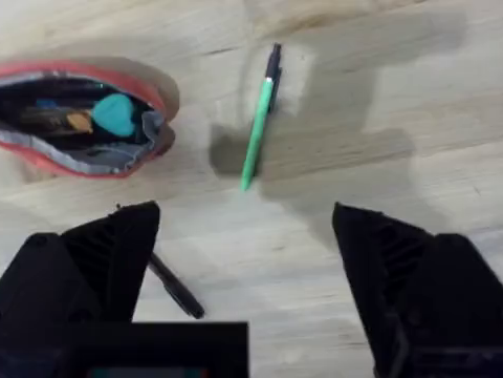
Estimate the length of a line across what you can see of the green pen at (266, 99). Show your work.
True span ~ 14.5 cm
Endpoints: (244, 191), (280, 45)
Apparent span = sqrt((280 - 244)**2 + (191 - 45)**2) = 150 px
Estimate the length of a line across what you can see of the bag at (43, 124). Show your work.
True span ~ 9.1 cm
Endpoints: (42, 61), (45, 168)
Apparent span = sqrt((45 - 42)**2 + (168 - 61)**2) = 107 px
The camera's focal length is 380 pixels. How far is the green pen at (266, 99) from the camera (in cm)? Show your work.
Distance from the camera = focal length * true span / apparent span = 380 * 14.5 / 150 = 36.7 cm
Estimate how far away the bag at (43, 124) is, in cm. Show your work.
Distance from the camera = focal length * true span / apparent span = 380 * 9.1 / 107 = 32.3 cm
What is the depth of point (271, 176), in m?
0.395
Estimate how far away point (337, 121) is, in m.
0.372
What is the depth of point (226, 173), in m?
0.401
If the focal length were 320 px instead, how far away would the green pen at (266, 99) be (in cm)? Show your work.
Distance from the camera = focal length * true span / apparent span = 320 * 14.5 / 150 = 30.9 cm
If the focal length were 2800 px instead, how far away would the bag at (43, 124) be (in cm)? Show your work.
Distance from the camera = focal length * true span / apparent span = 2800 * 9.1 / 107 = 238.1 cm
